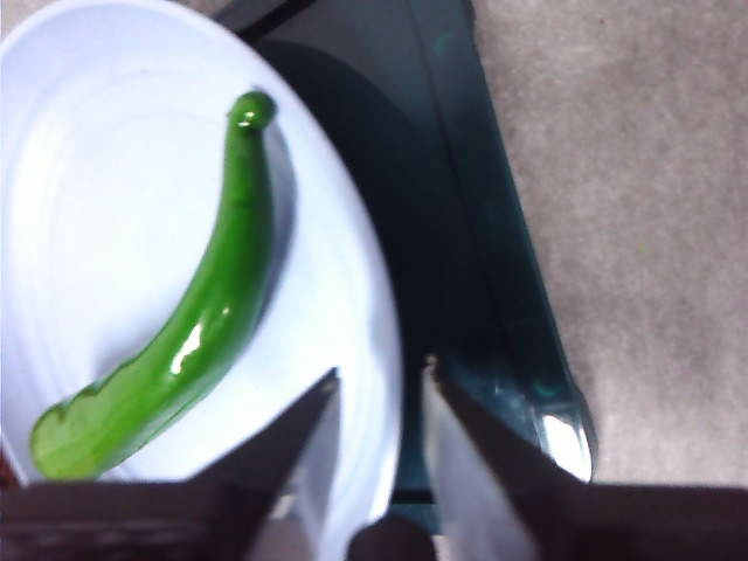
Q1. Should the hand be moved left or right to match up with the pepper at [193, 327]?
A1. Left

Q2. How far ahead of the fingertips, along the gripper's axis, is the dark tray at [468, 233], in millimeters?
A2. Approx. 15 mm

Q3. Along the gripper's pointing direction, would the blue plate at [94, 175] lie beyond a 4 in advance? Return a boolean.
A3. False

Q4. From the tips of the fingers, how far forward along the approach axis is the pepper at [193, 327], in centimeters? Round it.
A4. Approx. 2 cm

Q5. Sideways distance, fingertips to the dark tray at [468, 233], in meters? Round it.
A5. Right by 0.02 m

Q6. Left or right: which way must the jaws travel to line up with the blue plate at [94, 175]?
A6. Left

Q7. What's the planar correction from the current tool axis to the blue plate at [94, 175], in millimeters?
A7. Left by 102 mm / up by 39 mm

